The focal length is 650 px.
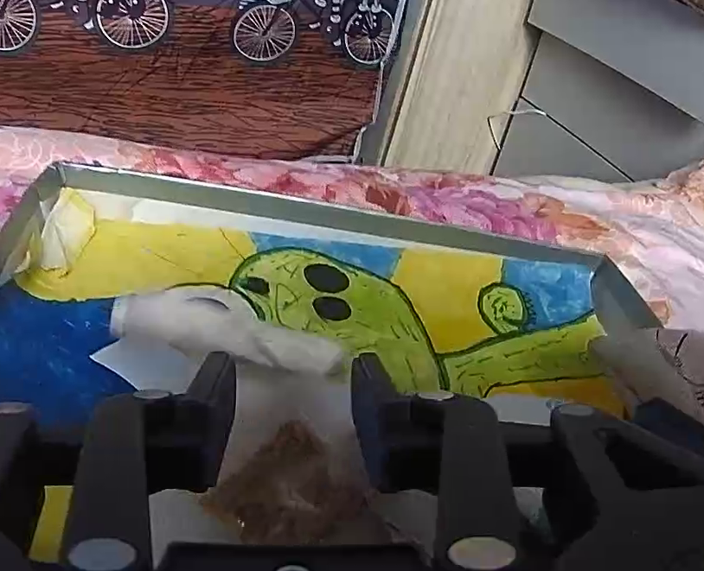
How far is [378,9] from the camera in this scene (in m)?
0.983

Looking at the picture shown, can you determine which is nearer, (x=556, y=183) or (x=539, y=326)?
(x=539, y=326)

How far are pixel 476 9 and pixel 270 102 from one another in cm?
39.5

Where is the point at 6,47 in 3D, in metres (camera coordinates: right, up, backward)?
(-0.475, 0.322, -0.756)

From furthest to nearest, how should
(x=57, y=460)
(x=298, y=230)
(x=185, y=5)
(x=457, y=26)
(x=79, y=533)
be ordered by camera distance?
1. (x=457, y=26)
2. (x=185, y=5)
3. (x=298, y=230)
4. (x=57, y=460)
5. (x=79, y=533)

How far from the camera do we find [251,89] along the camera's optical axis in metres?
0.966

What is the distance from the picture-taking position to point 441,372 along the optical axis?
0.346 metres

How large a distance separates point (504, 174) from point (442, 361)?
0.926 m

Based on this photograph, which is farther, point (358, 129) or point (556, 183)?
point (358, 129)

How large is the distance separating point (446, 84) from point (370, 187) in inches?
27.32

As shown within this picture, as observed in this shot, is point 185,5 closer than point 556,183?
No

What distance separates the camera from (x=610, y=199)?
598mm

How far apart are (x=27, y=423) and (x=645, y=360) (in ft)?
0.894

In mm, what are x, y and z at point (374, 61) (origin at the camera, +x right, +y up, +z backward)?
(41, 375, -1045)

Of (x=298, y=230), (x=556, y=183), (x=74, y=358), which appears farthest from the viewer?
(x=556, y=183)

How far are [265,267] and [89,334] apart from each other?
0.377 feet

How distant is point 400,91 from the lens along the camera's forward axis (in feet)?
3.579

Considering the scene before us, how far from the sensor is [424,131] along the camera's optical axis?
1153 millimetres

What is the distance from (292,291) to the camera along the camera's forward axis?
1.204 ft

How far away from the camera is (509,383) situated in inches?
13.84

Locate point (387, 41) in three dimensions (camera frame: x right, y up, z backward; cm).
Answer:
(6.4, 40.7, -103.1)

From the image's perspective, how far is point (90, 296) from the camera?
31.5cm

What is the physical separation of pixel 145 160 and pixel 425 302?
21.1 centimetres
